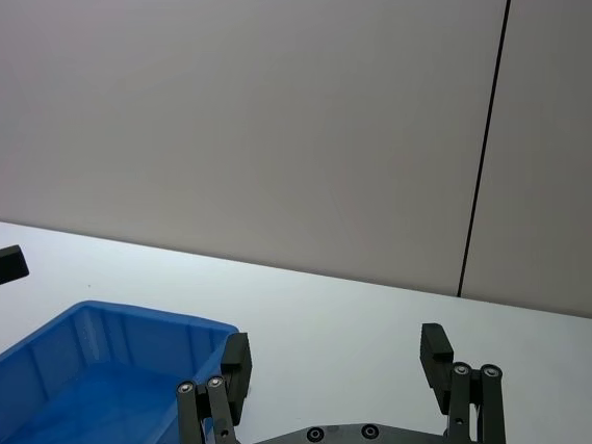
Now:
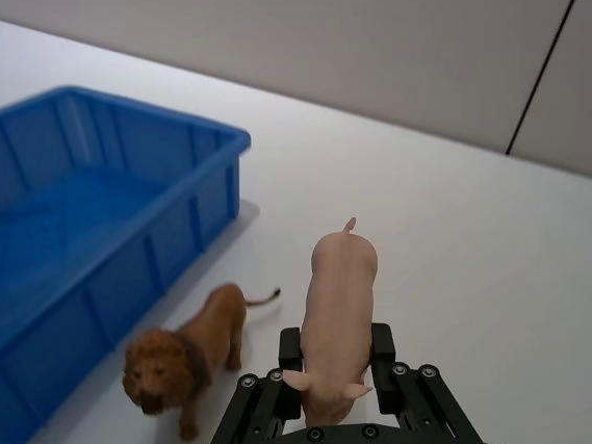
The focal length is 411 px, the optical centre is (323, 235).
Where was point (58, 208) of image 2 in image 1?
[73, 413]
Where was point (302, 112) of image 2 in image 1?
[279, 280]
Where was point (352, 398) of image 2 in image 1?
out of view
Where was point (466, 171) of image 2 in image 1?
[426, 319]
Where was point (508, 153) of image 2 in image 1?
[459, 295]
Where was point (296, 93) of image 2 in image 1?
[272, 261]
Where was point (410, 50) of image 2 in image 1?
[363, 223]
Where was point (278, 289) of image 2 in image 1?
out of view
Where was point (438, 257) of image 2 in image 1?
[410, 412]
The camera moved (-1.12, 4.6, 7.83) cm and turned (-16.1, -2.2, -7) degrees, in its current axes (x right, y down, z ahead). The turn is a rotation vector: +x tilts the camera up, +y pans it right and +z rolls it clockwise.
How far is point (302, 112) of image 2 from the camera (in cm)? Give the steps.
In image 1: (279, 280)
Lens distortion: small
Without the rotation = (279, 280) rotated by (16.1, 2.2, 7) degrees = (297, 159)
Parallax in y = 159 - 112 = 47 px
Pixels from centre = 159 - 235 = -76 px
Depth = (focal length · move down - pixels from centre · move ahead) / parallax = (411 · 4.6 - (-76) · 7.83) / 47 = (1890.6 - (-595.08)) / 47 = 2485.68 / 47 = 52.9 cm
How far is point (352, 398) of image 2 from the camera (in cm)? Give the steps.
In image 1: out of view, so can't triangulate
Depth ≈ 14.9 cm
